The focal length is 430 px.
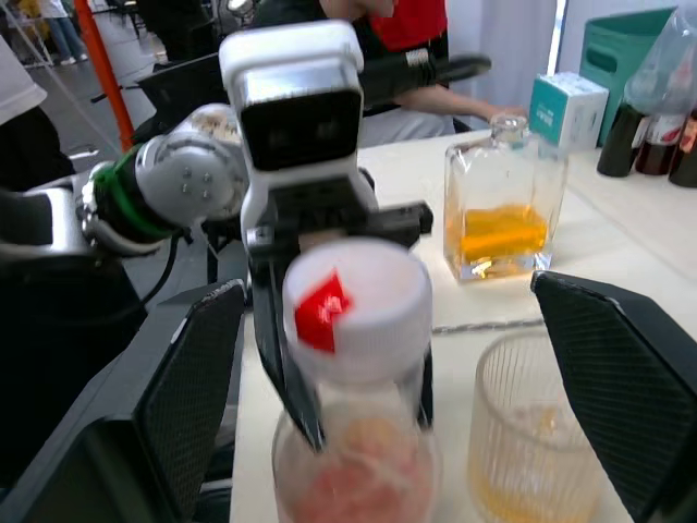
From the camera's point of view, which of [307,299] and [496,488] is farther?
[496,488]

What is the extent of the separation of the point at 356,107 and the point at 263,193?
0.051 m

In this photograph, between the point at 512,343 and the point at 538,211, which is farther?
the point at 538,211

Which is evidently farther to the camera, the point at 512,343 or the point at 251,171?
the point at 512,343

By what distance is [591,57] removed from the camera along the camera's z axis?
0.589 m

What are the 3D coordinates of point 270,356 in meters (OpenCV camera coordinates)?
(-0.023, 0.030, 0.129)

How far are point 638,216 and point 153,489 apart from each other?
52.9 cm

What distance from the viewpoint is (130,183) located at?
25.2 centimetres

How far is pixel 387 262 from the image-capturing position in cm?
10.2

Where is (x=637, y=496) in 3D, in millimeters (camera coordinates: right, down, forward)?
(46, 38, 67)

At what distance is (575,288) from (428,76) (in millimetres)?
140

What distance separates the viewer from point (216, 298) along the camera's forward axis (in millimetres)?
88

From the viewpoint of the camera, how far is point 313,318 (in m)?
0.087

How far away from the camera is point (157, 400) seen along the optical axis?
0.199 ft

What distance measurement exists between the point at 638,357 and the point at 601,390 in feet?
0.042

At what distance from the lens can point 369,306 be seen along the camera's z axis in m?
0.089

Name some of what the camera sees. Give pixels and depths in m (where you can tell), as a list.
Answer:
- square bottle (501, 215): 0.374 m
- glass (537, 428)

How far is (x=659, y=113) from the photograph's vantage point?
48.7 centimetres
